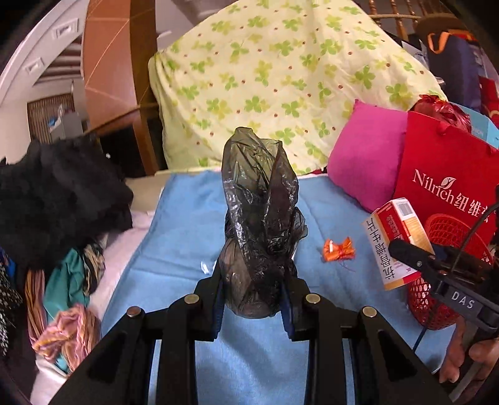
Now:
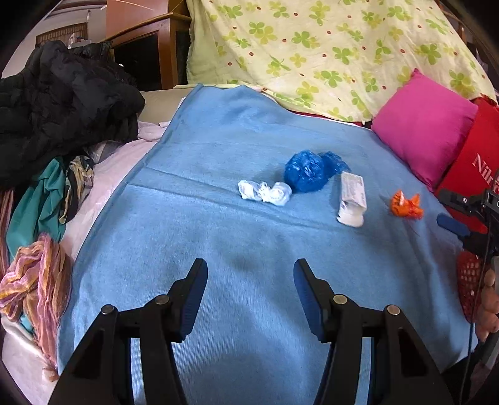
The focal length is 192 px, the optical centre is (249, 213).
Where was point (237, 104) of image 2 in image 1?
[203, 190]
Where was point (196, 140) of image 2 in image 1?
[175, 229]
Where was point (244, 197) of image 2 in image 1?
[205, 273]
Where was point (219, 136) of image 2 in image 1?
[191, 222]
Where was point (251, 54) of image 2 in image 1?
[211, 134]
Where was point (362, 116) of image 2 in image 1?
[319, 163]
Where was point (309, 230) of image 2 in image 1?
hidden
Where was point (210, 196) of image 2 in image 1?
[185, 274]
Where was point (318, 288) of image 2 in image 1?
on the gripper
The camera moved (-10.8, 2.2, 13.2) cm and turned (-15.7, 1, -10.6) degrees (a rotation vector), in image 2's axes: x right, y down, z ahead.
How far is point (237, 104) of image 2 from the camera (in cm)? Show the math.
In image 1: (203, 190)
Lens distortion: too large to triangulate
Estimated depth ≈ 48.7 cm
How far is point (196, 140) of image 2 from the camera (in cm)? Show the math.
In image 1: (175, 229)
Lens distortion: too large to triangulate
Estimated depth ≈ 41.4 cm
